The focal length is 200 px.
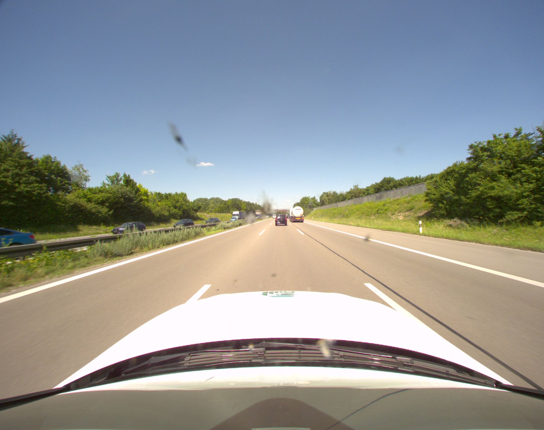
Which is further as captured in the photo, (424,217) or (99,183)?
(99,183)

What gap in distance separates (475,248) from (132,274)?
13.0m

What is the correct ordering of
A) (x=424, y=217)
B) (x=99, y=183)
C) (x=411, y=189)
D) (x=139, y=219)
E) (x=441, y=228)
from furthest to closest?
(x=139, y=219)
(x=99, y=183)
(x=411, y=189)
(x=424, y=217)
(x=441, y=228)

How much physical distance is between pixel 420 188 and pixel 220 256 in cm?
2947

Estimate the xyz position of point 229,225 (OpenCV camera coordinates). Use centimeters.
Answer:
(-582, 144, 2563)

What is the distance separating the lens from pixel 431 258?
6.86 meters

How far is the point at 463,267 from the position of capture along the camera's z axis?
5.67 meters

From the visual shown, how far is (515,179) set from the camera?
41.2 feet

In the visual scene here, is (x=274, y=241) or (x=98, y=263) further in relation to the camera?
(x=274, y=241)

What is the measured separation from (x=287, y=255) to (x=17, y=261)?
7.95 metres

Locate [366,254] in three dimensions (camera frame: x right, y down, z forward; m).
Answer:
(3.36, 1.51, 7.57)

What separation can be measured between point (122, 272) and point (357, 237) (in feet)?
40.7

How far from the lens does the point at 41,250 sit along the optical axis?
6171 millimetres

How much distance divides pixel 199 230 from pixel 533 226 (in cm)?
2092

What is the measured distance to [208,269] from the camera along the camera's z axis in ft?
19.5

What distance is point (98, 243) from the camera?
295 inches

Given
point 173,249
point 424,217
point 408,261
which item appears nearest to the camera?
point 408,261

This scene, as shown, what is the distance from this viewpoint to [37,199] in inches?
936

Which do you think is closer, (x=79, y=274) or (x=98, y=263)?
(x=79, y=274)

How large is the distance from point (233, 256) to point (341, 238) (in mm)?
7981

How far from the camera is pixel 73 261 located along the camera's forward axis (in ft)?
22.3

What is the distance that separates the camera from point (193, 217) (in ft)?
228

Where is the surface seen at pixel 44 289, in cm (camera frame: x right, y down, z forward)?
(-503, 163, 443)
